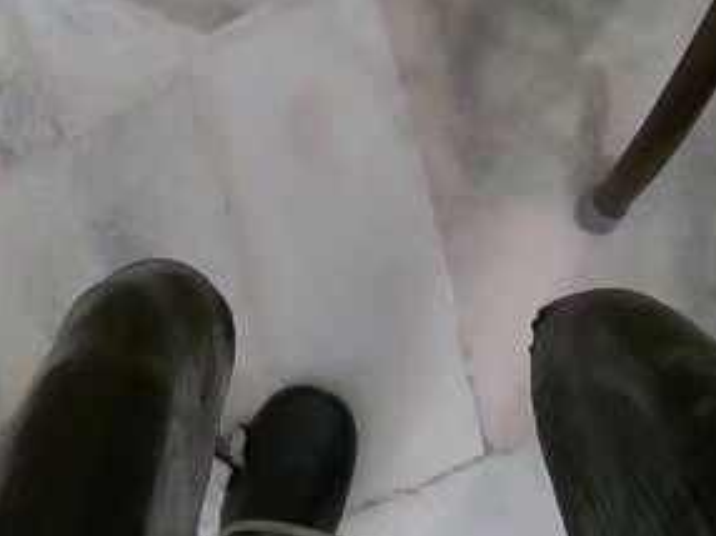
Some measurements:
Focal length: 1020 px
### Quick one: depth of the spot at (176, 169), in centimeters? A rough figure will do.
approximately 65 centimeters

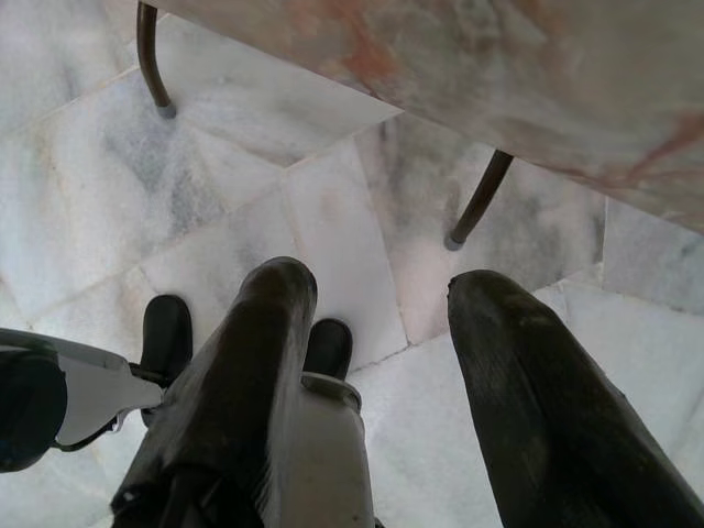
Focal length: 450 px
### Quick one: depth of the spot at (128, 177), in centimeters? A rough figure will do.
approximately 68 centimeters

